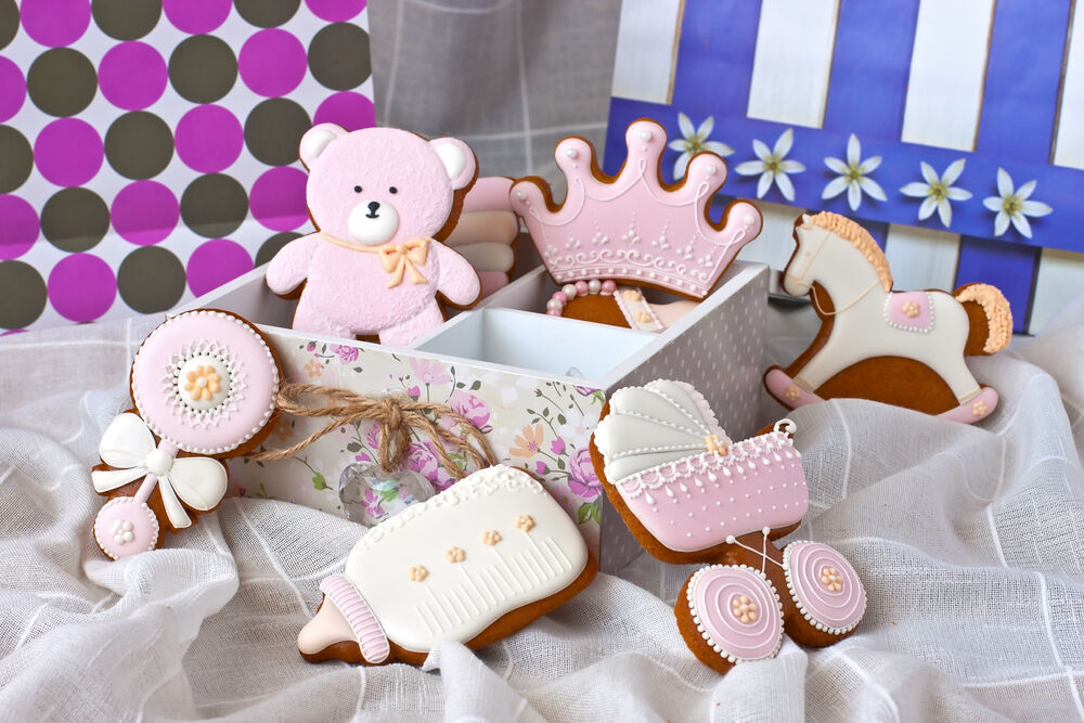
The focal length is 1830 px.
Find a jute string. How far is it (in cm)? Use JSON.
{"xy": [388, 421], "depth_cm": 66.3}
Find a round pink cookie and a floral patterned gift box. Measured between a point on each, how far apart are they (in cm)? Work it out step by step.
Round pink cookie: at (205, 382), depth ≈ 66.4 cm
Floral patterned gift box: at (497, 394), depth ≈ 65.2 cm
Offset across the image ≈ 10.6 cm
Depth offset = 66.4 - 65.2 = 1.2 cm
Total distance = sqrt(offset across the image^2 + depth offset^2) = sqrt(10.6^2 + 1.2^2) = 10.7 cm
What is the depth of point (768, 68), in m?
0.923
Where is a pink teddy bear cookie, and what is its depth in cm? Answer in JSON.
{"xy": [377, 234], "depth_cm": 71.2}
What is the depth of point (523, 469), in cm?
65.7
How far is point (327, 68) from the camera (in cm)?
85.1
